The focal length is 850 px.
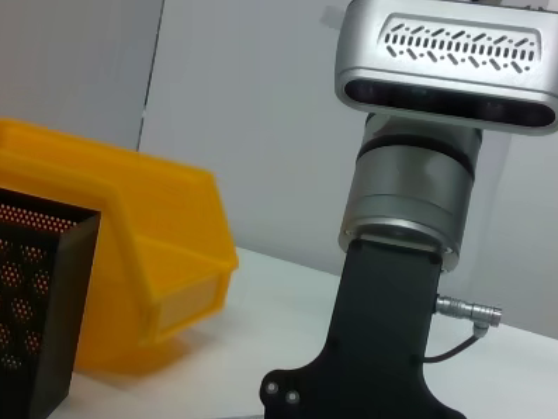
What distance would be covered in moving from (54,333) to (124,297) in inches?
3.22

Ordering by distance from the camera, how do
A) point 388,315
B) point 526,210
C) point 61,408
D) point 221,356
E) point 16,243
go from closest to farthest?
1. point 388,315
2. point 16,243
3. point 61,408
4. point 221,356
5. point 526,210

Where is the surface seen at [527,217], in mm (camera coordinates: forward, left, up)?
(3103, -871, -30)

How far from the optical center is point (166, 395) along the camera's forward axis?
52.0cm

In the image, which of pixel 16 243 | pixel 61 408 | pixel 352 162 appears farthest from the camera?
pixel 352 162

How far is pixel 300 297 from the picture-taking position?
0.817 m

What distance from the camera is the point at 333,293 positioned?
85.4 centimetres

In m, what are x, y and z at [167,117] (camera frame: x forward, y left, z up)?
(1.015, 0.132, 0.110)

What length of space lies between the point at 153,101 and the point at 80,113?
14.2 centimetres

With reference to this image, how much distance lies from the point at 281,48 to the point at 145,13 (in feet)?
0.521

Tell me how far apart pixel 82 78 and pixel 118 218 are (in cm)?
41.9

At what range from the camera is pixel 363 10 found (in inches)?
13.72

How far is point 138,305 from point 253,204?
50.0 centimetres

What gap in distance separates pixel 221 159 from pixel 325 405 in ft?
2.217

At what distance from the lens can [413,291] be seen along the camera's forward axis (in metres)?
0.360

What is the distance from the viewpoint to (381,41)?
0.343 meters

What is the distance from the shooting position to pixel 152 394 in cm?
51.7

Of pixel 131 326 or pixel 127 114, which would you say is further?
pixel 127 114

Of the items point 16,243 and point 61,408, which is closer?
point 16,243

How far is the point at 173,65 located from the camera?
1005 mm

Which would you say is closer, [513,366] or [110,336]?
[110,336]

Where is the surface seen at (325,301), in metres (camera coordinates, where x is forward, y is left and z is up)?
(0.819, -0.044, -0.088)

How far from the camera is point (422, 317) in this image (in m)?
0.357
